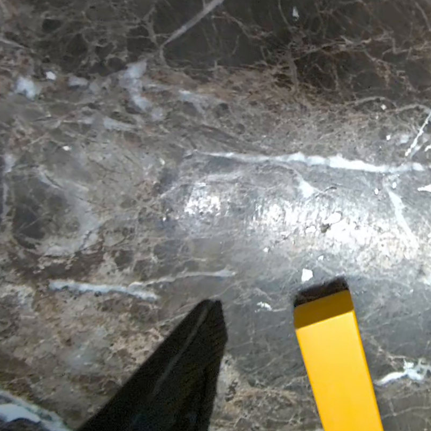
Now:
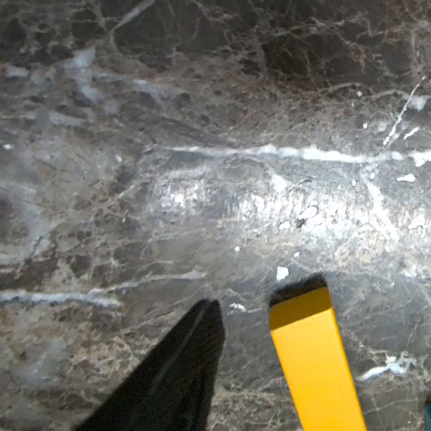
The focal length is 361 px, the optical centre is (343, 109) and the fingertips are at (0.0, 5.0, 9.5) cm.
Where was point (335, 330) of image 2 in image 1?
[355, 333]
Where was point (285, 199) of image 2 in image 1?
[312, 205]
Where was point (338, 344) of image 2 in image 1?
[358, 346]
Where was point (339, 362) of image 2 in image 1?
[360, 365]
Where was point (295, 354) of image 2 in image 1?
[317, 354]
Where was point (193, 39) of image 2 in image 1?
[233, 54]
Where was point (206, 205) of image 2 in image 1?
[239, 207]
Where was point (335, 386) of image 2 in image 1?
[354, 388]
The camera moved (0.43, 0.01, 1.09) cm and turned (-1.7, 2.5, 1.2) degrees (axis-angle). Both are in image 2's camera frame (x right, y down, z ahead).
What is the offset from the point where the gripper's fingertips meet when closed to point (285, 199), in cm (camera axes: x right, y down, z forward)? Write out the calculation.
In image 1: (312, 205)
Lens distortion: small
Corrected for the turn = (312, 205) rotated by (1.7, -2.5, -1.2) degrees = (298, 195)
Disparity in x = 298 - 285 = 13 px
Pixels from centre = 298 - 343 = -45 px
Depth = (focal length * move right - pixels from centre * move ahead) / disparity = (361 * 0.43 - (-45) * 1.09) / 13 = (155.23 - (-49.05)) / 13 = 204.28 / 13 = 15.7 cm
Right of the camera: about -2.5 cm
Down from the camera: about 3.7 cm
From the fingertips = (right, down, depth) - fingertips = (-2.5, 3.7, 15.7) - (0.0, 5.0, 9.5) = (-2.5, -1.3, 6.2) cm
Would the fingertips close on that exact spot? no
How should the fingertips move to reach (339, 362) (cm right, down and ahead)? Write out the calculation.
In image 1: (360, 365)
Lens distortion: small, but non-square pixels can throw off triangulation
Estimated depth: about 16.8 cm
Right of the camera: about -0.2 cm
Down from the camera: about 11.1 cm
From the fingertips = (right, down, depth) - fingertips = (-0.2, 11.1, 16.8) - (0.0, 5.0, 9.5) = (-0.2, 6.1, 7.3) cm
Would the fingertips close on that exact spot? no
